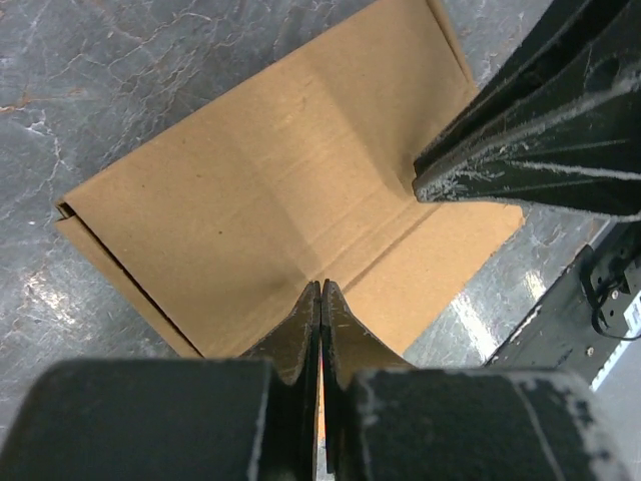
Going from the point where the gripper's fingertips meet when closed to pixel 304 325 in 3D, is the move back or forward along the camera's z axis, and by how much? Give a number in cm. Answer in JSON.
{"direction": "back", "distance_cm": 4.8}

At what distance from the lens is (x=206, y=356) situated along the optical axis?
148mm

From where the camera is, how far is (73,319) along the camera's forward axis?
0.563ft

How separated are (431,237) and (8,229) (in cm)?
18.4

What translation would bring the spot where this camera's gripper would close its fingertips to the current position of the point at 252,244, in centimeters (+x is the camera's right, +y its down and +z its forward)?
(-2.6, -1.8, 0.4)

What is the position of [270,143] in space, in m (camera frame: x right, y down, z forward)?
(-0.022, -0.038, 0.151)

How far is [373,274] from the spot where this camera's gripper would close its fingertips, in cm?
3.4

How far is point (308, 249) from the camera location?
16.0 centimetres

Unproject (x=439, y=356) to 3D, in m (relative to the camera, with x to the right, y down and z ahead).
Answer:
(0.079, 0.080, 0.274)

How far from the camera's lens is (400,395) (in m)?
0.032

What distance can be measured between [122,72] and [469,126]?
14.9 cm

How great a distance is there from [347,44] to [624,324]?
15.19 inches

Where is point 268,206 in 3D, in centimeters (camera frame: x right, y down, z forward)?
(-2.3, -1.3, 15.4)

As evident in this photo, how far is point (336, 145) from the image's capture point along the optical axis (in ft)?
0.532

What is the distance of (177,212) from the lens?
139 mm

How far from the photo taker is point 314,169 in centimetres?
15.9

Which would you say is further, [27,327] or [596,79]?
[27,327]

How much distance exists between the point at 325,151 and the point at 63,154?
0.111 m

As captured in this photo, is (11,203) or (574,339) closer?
(11,203)

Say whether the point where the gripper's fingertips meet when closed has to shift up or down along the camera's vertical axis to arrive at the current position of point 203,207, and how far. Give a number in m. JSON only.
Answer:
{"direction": "up", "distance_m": 0.032}

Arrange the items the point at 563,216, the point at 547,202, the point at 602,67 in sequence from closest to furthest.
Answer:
the point at 602,67
the point at 547,202
the point at 563,216

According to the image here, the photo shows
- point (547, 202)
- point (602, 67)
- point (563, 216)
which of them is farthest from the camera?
point (563, 216)

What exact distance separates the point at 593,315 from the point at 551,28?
12.42 inches

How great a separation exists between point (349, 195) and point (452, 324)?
15.6cm

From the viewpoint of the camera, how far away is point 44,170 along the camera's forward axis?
16.2 cm

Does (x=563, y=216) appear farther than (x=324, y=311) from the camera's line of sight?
Yes

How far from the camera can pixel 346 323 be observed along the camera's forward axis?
0.102 metres
